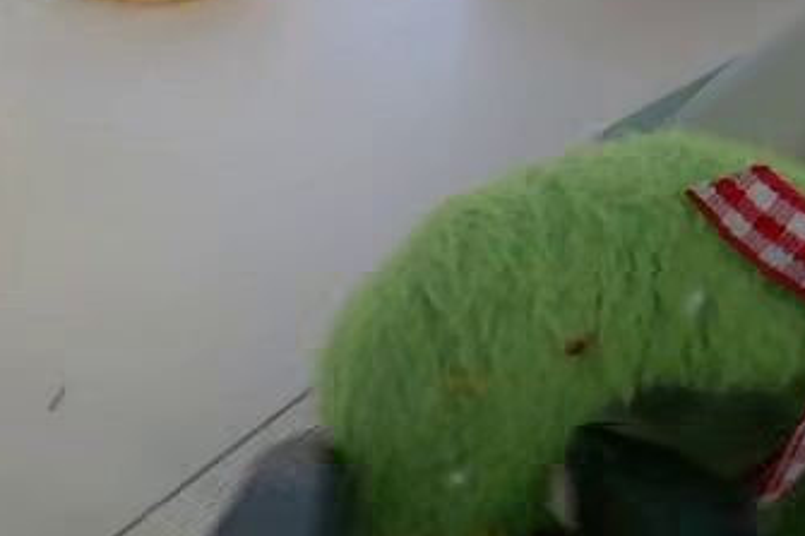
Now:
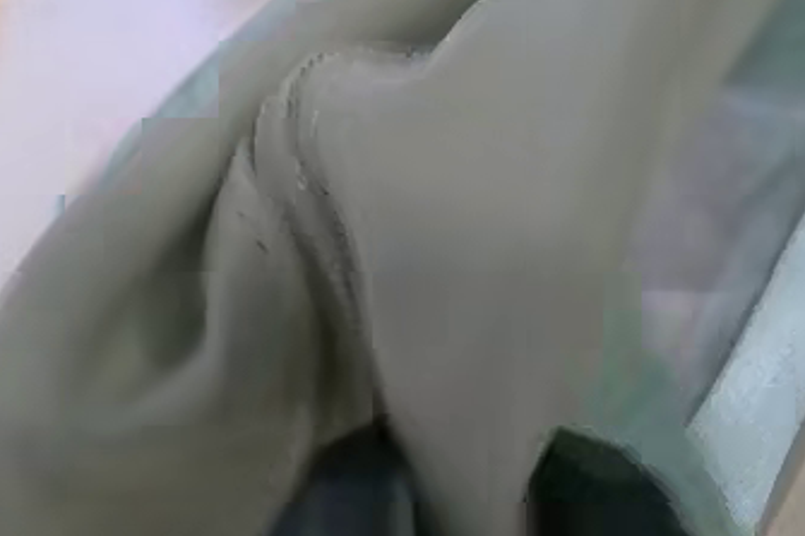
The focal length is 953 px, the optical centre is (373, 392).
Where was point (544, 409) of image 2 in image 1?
moved
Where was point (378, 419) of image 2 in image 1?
moved
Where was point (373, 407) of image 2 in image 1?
moved
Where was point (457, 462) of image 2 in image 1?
moved
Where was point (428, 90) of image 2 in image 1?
out of view
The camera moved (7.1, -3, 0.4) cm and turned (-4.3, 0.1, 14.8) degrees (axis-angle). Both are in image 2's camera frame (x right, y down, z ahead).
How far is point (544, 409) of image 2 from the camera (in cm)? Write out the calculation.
Same point in image 1: it moved, so can't triangulate
Depth by eye ≈ 7.7 cm
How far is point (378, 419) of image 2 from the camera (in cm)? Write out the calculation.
Same point in image 1: it moved, so can't triangulate
Depth by eye ≈ 8.7 cm
